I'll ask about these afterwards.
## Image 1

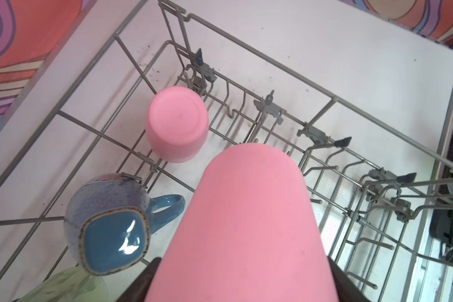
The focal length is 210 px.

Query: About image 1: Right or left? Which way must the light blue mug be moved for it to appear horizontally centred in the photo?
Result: right
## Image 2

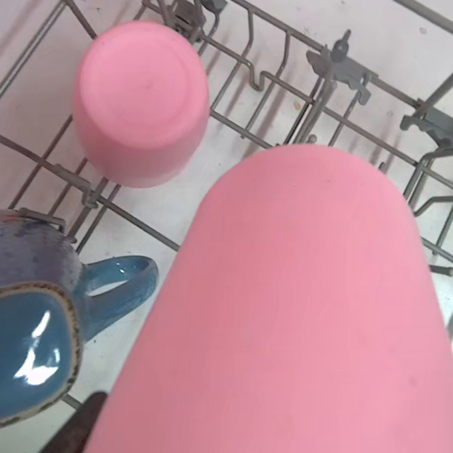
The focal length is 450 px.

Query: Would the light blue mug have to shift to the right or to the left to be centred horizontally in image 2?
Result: right
